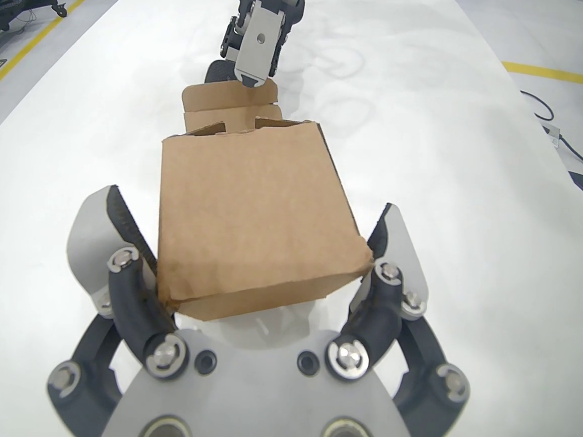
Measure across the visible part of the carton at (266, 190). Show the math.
Actual size ≈ 7.7 cm
Opposite edges: (160, 210), (338, 177)
Apparent size = √((338 - 160)² + (210 - 177)²) = 181 px
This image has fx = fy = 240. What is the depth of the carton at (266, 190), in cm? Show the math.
Distance from the camera = focal length × actual size / apparent size = 240 × 7.7 / 181 = 10.2 cm
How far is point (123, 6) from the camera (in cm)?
37.7
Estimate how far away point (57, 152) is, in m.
0.221
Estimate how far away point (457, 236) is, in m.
0.178
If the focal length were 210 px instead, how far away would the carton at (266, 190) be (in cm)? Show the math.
Distance from the camera = focal length × actual size / apparent size = 210 × 7.7 / 181 = 8.9 cm
